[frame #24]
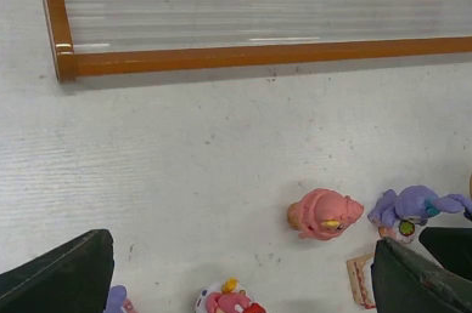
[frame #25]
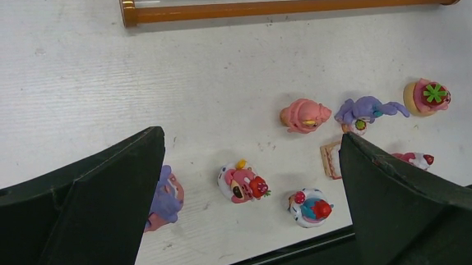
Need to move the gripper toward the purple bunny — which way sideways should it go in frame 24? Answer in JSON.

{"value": "right"}

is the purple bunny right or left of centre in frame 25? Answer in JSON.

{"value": "right"}

